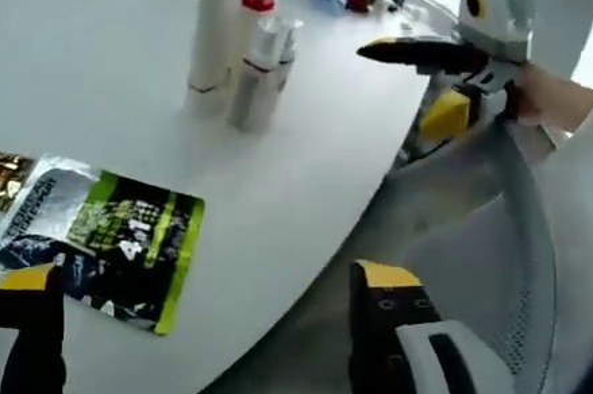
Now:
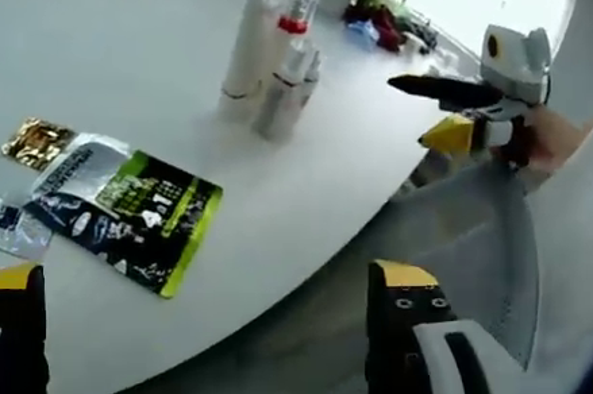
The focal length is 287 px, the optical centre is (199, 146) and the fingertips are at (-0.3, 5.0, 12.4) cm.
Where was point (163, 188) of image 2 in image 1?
[138, 210]
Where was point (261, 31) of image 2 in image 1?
[223, 12]
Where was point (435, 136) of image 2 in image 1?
[433, 123]
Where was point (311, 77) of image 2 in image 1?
[286, 58]
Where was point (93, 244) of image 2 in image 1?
[74, 288]
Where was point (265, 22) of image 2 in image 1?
[227, 1]
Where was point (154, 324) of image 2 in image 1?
[156, 363]
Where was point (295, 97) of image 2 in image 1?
[270, 83]
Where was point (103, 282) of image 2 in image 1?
[93, 327]
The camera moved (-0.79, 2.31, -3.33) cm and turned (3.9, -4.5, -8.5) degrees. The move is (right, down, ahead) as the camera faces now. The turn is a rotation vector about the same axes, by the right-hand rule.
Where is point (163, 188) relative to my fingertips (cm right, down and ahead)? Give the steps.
Match in image 1: (138, 210)
Lens distortion: small
Without the rotation = (138, 210) rotated by (-3.9, 4.5, 8.5) degrees = (150, 222)
Parallax in y = 222 - 188 = 34 px
Pixels from centre = 222 - 146 = 76 px
Depth = (focal length * move down - pixels from centre * move ahead) / parallax = (287 * 2.31 - 76 * (-3.33)) / 34 = (662.97 - (-253.08)) / 34 = 916.05 / 34 = 26.9 cm
Right of the camera = (x - centre x) * depth / focal length = (163 - 199) * 26.9 / 287 = -3.4 cm
Down from the camera = (y - centre y) * depth / focal length = (188 - 146) * 26.9 / 287 = 3.9 cm
Offset = (right, down, depth) - fingertips = (-3.4, 3.9, 26.9) - (-0.3, 5.0, 12.4) = (-3.1, -1.1, 14.5) cm
Is that point where the fingertips would close? no
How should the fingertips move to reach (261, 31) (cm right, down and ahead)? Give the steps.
Match in image 1: (223, 12)
Lens distortion: small
Without the rotation = (223, 12) rotated by (-3.9, 4.5, 8.5) degrees = (263, 40)
Parallax in y = 40 - 31 = 9 px, too small to triangulate
Depth: about 27.6 cm
Right of the camera: about 6.5 cm
Down from the camera: about -11.9 cm
Offset = (right, down, depth) - fingertips = (6.5, -11.9, 27.6) - (-0.3, 5.0, 12.4) = (6.8, -16.9, 15.2) cm
Is that point where the fingertips would close? no
